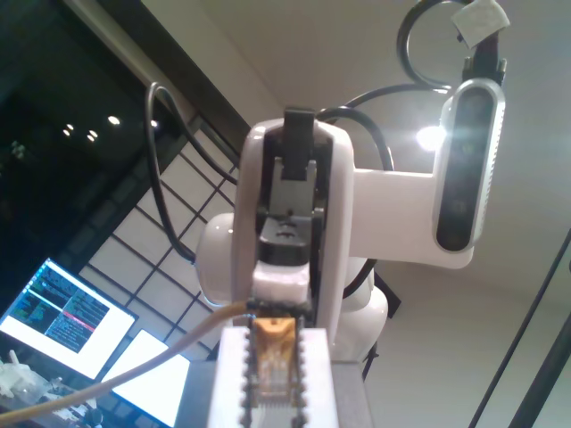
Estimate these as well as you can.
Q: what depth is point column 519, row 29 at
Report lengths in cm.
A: ~178 cm
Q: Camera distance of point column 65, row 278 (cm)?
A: ~207 cm
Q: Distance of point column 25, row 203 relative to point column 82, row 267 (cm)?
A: ~37 cm
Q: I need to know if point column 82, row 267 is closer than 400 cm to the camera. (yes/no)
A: yes
